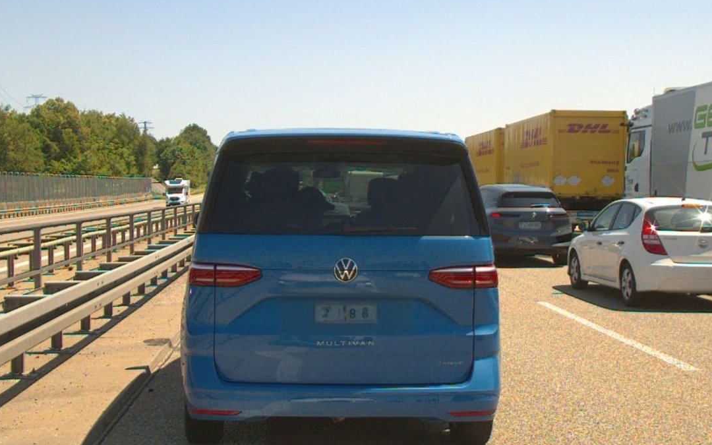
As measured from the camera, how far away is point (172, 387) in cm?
851

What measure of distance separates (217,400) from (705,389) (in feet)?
15.1

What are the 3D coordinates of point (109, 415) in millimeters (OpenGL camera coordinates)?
(-1619, -1203, -6980)

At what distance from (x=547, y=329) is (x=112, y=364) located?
5391 mm

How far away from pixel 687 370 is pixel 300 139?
207 inches

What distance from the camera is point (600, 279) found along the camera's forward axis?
16520mm

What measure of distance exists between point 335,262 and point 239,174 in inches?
27.8

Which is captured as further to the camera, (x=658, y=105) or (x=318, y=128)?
(x=658, y=105)

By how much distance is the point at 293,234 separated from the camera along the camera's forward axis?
5882 mm

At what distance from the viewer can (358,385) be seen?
581cm

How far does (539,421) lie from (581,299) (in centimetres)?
878

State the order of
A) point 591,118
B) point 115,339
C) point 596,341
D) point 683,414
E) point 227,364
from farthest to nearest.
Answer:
point 591,118 > point 596,341 > point 115,339 > point 683,414 > point 227,364

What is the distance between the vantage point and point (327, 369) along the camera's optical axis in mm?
5842

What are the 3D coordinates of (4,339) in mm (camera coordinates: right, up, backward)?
(-2164, -686, -6519)

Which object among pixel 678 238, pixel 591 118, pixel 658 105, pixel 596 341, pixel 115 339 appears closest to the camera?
pixel 115 339

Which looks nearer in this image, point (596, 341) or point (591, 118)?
point (596, 341)

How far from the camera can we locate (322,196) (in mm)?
5933

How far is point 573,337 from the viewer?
1165cm

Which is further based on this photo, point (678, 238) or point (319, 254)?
point (678, 238)

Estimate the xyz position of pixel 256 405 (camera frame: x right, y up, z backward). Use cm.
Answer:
(-53, -93, -573)

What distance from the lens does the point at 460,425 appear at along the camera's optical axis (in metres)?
5.92

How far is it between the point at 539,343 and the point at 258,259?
5.95 metres

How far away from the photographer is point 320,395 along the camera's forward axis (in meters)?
5.73
